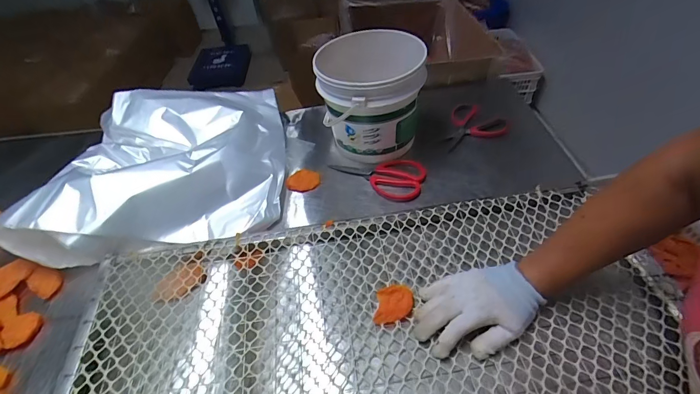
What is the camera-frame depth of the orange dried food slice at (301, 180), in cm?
65.5
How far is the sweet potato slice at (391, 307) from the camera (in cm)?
48.3
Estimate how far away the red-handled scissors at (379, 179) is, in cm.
64.8
